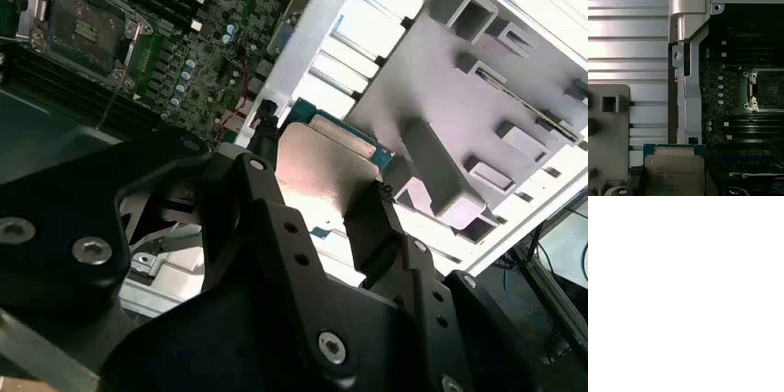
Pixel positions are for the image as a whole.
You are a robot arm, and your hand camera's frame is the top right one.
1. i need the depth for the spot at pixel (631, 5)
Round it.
In camera coordinates, the spot at pixel (631, 5) has a depth of 39 cm.
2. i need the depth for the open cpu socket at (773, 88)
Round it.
In camera coordinates, the open cpu socket at (773, 88) has a depth of 39 cm.
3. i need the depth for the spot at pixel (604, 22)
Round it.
In camera coordinates, the spot at pixel (604, 22) has a depth of 38 cm.
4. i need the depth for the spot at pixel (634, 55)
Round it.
In camera coordinates, the spot at pixel (634, 55) has a depth of 39 cm.
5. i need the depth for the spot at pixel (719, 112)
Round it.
In camera coordinates, the spot at pixel (719, 112) has a depth of 38 cm.
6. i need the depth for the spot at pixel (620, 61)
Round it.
In camera coordinates, the spot at pixel (620, 61) has a depth of 39 cm.
